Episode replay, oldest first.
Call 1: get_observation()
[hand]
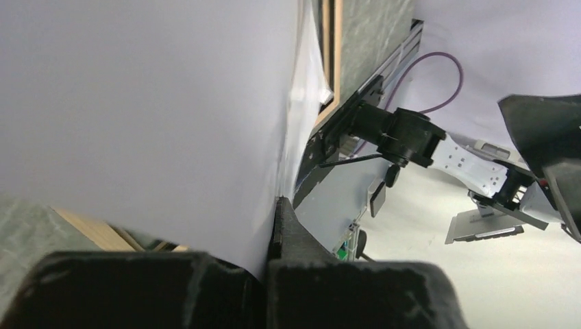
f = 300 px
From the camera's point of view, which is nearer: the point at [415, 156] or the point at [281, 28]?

The point at [281, 28] is closer.

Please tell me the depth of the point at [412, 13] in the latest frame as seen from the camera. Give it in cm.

I'd estimate 57.8 centimeters.

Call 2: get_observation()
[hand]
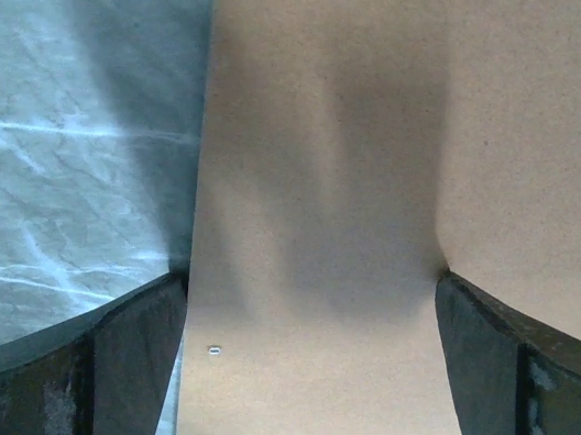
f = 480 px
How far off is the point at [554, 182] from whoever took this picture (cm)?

Roughly 11.4 centimeters from the viewpoint.

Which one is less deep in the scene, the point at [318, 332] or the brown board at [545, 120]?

The brown board at [545, 120], I think.

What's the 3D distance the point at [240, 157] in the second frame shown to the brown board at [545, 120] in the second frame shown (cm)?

About 6.9 centimeters apart.

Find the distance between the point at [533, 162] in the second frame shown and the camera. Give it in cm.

It's 11.0 centimeters away.

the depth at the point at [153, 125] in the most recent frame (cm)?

About 10.8 centimeters.

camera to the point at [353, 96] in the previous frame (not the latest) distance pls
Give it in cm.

It's about 51.7 centimeters away.

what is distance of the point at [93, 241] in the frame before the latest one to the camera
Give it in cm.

23.2 centimeters.

